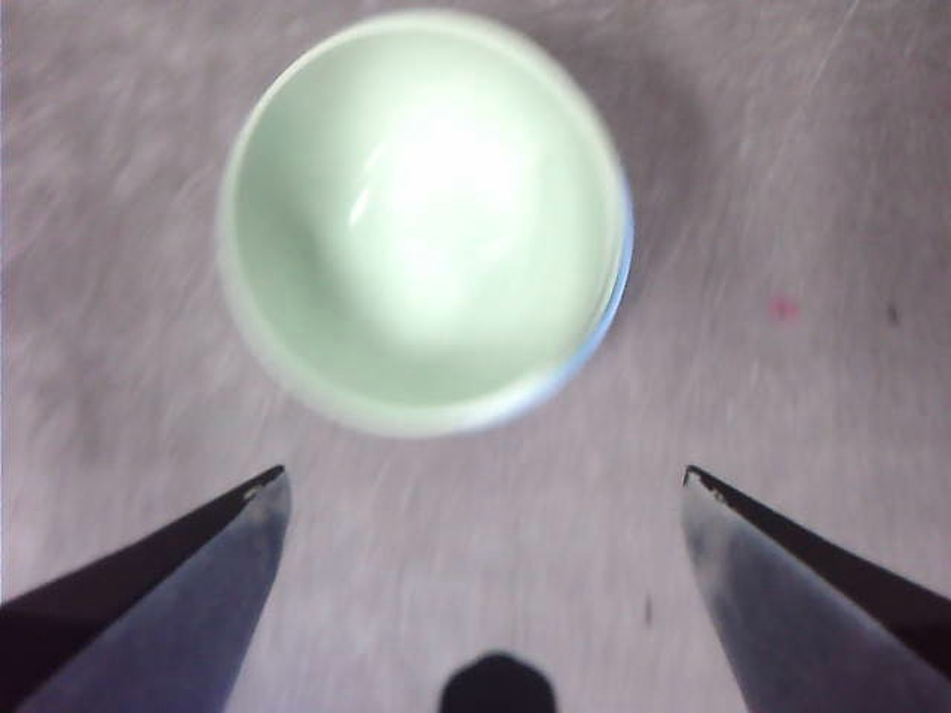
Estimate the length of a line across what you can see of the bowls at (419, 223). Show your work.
Real size ≈ 14.0 cm
Edges: (308, 51), (535, 404)
Apparent size = sqrt((535 - 308)^2 + (404 - 51)^2) = 420 px
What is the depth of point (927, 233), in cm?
24.3
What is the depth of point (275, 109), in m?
0.229
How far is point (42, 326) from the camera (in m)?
0.382
